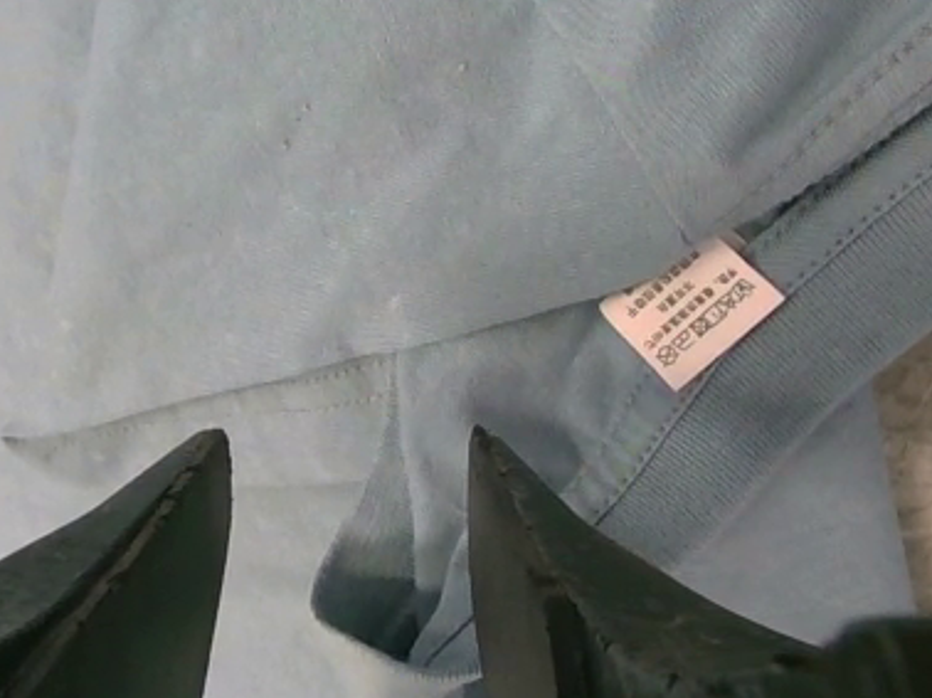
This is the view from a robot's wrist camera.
Query: On which side should I place a label so it sits over the cloth at (55, 114), left or right?
Result: Left.
Query: Compared with the spot now at the image centre, does the cloth at (55, 114) slip out of the picture earlier or later when the camera turns right?
Result: Earlier.
